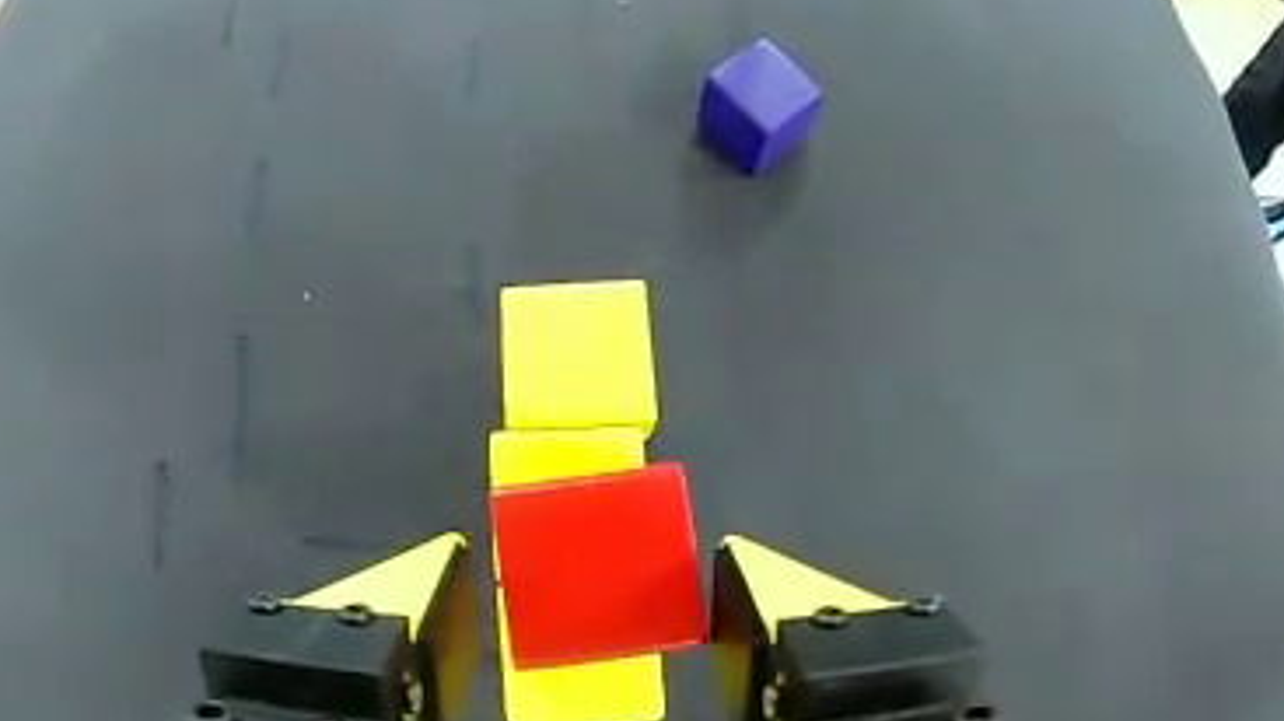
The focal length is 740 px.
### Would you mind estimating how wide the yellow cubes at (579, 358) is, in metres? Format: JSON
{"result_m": 0.030}

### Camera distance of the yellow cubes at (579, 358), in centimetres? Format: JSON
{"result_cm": 14.8}

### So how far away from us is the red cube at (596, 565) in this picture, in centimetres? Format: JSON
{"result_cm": 10.9}

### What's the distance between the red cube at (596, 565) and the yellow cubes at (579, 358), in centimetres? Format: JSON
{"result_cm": 4.8}

